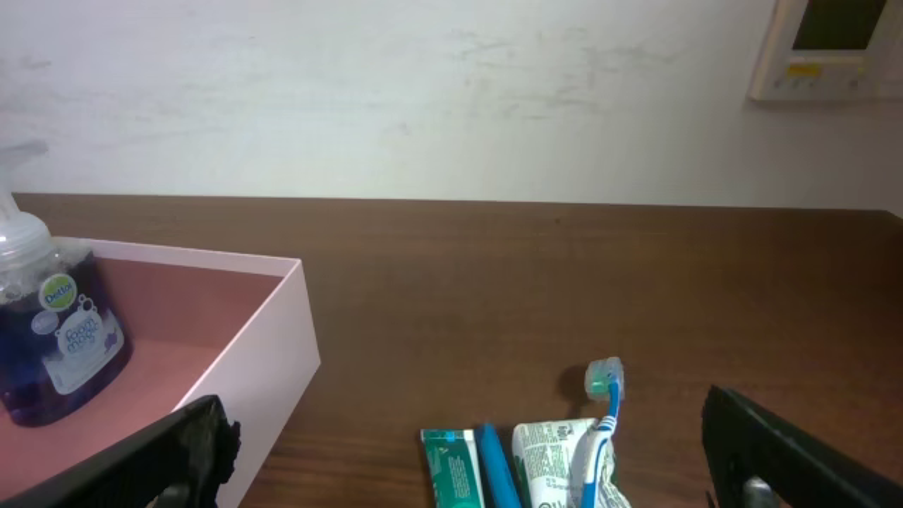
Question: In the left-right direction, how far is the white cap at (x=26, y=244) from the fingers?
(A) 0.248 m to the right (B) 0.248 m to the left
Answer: B

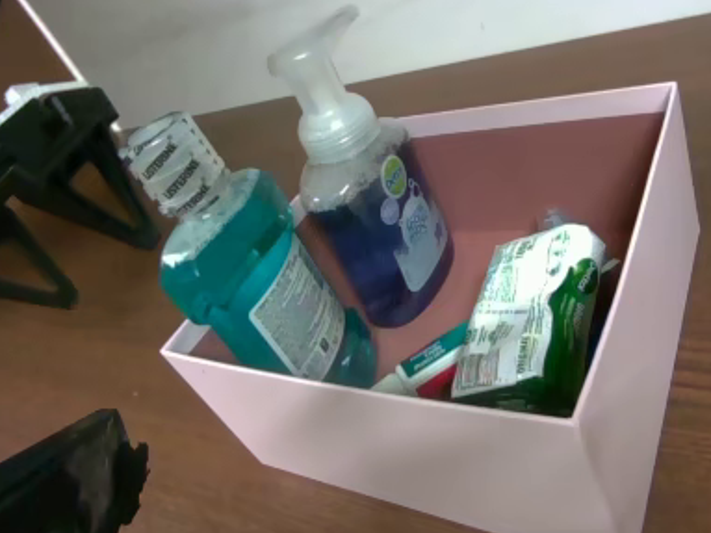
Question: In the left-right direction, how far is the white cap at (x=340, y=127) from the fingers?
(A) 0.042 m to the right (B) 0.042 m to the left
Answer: B

